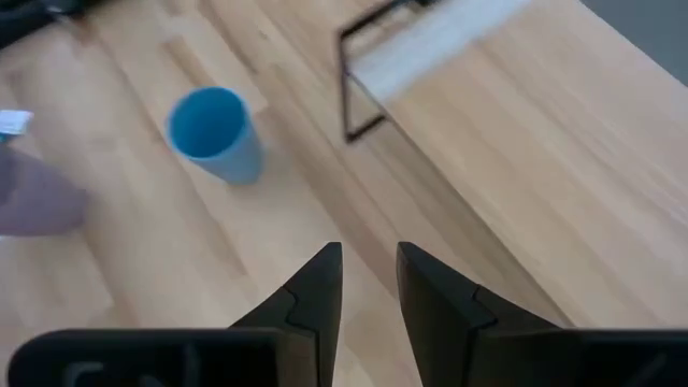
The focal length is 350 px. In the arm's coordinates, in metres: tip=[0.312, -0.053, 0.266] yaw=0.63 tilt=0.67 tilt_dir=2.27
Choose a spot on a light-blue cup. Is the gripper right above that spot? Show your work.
Light-blue cup: pixel (211, 133)
Spot straight below the gripper: (366, 293)
Offset right in the picture ≈ -0.171 m
Offset up in the picture ≈ 0.170 m
Picture right, in the arm's axes = (cos(yaw), sin(yaw)) = (cos(0.63), sin(0.63)) = (0.808, 0.589)
Picture up, in the arm's axes = (-sin(yaw), cos(yaw)) = (-0.589, 0.808)
Move = offset right * picture right + offset up * picture up = -0.171 * (0.808, 0.589) + 0.170 * (-0.589, 0.808) = (-0.238, 0.037) m
New position = tip + move = (0.312, -0.053) + (-0.238, 0.037) = (0.074, -0.016) m
Length of the move = sqrt((-0.238)^2 + 0.037^2) = 0.241 m
Lined up (within 0.02 m)? 0.241 >= 0.02, so no
